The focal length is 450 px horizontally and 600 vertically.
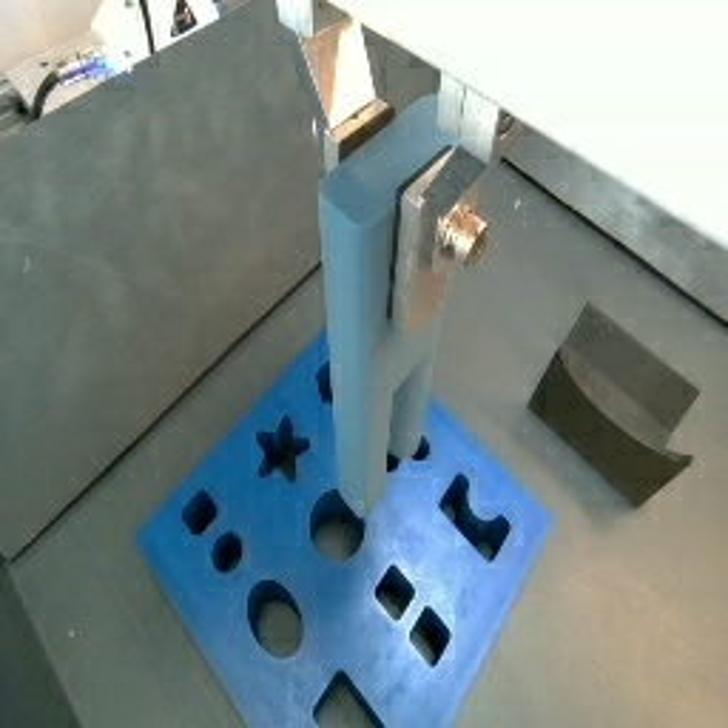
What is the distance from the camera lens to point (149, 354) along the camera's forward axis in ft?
1.342

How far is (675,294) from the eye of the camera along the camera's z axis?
524mm

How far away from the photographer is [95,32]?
2.025 ft

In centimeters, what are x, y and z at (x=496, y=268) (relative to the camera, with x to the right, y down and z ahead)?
(16.7, -8.8, 52.8)

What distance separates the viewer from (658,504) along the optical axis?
410mm

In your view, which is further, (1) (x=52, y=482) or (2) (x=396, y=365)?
(1) (x=52, y=482)

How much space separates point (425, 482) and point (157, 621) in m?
0.228

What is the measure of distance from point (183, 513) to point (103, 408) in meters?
0.118

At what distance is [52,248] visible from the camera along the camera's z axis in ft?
1.173

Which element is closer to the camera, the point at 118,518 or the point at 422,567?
the point at 422,567

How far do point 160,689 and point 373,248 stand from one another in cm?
33.0

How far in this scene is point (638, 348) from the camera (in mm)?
441

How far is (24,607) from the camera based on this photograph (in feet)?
1.149

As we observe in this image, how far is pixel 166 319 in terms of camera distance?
0.415 m

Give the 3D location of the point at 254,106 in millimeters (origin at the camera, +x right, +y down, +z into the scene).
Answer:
(-102, -197, 447)

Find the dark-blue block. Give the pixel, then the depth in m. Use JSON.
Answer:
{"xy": [342, 612], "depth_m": 0.312}

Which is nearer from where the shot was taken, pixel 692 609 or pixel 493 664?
pixel 493 664

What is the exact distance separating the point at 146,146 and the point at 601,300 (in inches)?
19.49
